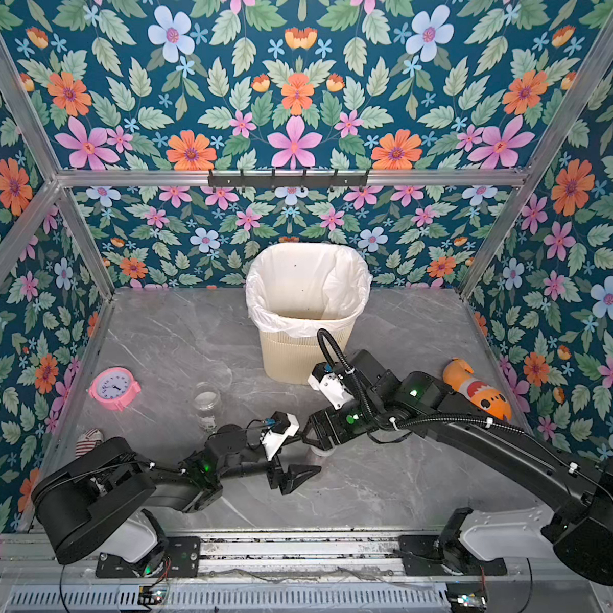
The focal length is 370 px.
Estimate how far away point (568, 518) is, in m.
0.429
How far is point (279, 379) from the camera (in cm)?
100.4
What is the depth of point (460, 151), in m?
0.912
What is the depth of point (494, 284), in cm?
112.9
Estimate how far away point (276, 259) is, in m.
0.923
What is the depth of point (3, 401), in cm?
80.3
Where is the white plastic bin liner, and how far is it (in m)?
(305, 289), 0.984 m
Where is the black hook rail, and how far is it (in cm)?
(241, 180), 93.4 cm
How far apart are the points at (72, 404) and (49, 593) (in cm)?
43.9
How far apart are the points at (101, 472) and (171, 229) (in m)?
0.757
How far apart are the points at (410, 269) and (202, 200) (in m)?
0.686
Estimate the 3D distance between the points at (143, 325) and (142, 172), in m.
0.440
